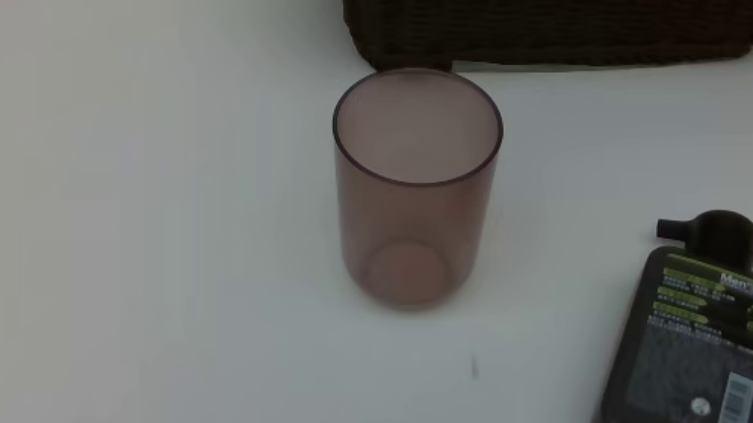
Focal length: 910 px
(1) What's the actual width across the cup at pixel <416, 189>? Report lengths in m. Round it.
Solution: 0.07m
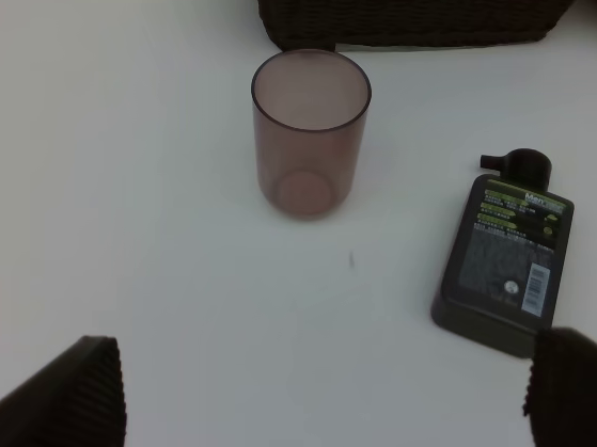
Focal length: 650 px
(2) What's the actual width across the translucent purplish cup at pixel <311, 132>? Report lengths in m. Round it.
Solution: 0.06m
